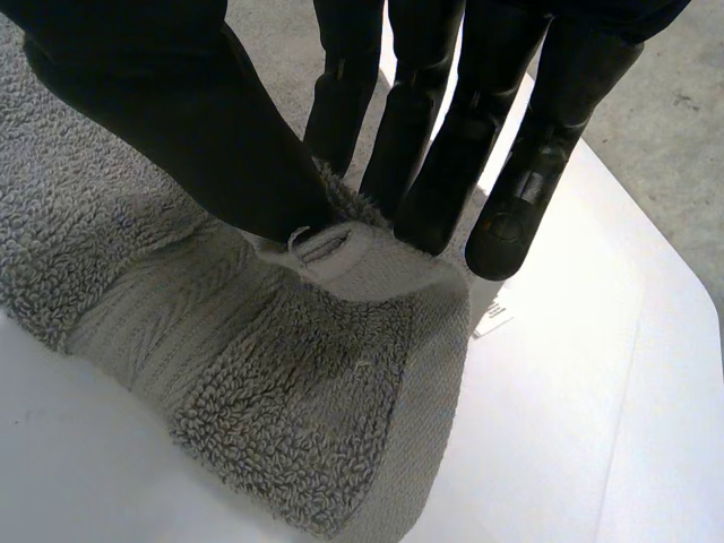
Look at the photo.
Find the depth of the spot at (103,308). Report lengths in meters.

Around 0.133m

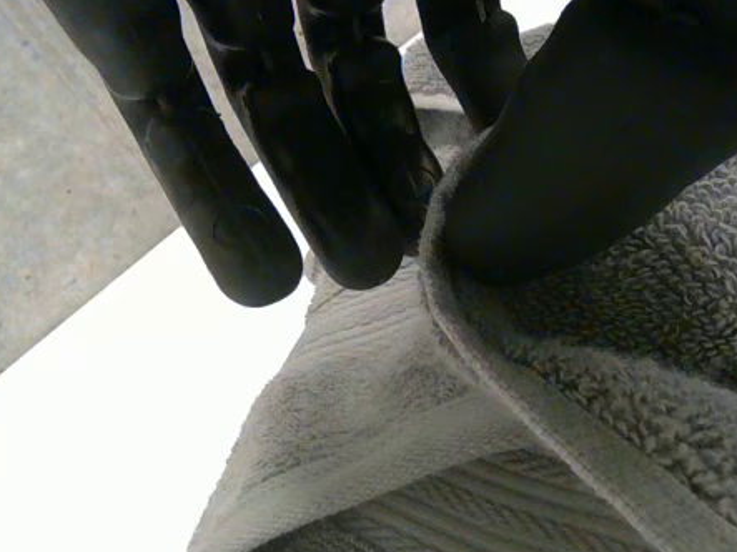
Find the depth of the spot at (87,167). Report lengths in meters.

Around 0.634m

